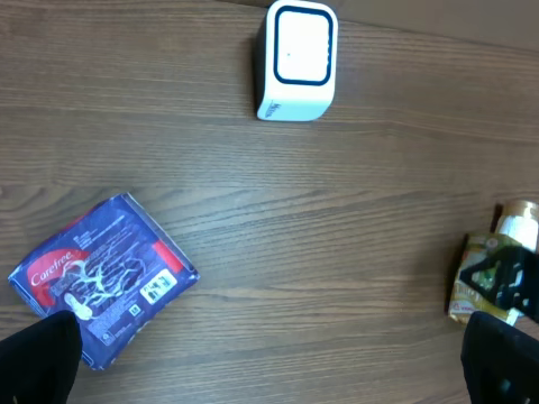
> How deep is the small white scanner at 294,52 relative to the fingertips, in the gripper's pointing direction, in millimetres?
Roughly 384 millimetres.
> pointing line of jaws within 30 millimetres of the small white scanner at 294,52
No.
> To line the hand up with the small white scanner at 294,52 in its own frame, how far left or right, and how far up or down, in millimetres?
Right: 32 millimetres, then up: 44 millimetres.
